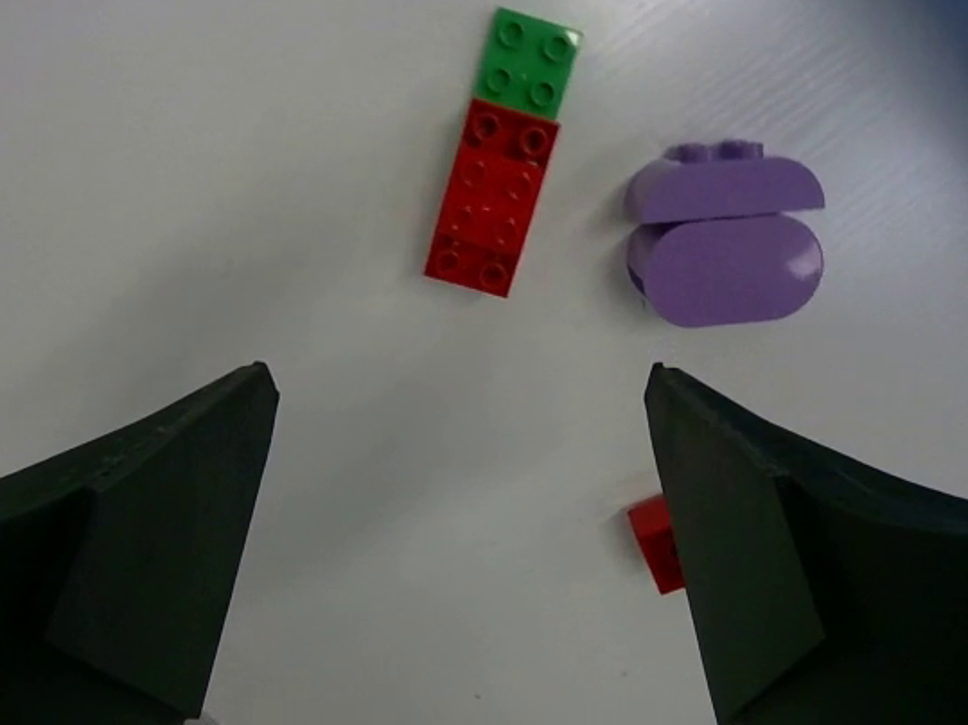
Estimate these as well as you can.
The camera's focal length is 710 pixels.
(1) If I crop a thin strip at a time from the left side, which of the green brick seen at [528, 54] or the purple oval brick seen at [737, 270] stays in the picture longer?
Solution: the purple oval brick
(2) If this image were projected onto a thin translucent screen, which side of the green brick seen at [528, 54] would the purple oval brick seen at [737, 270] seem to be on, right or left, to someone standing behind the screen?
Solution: left
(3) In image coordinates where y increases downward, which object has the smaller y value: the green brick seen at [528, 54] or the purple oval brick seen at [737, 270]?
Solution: the green brick
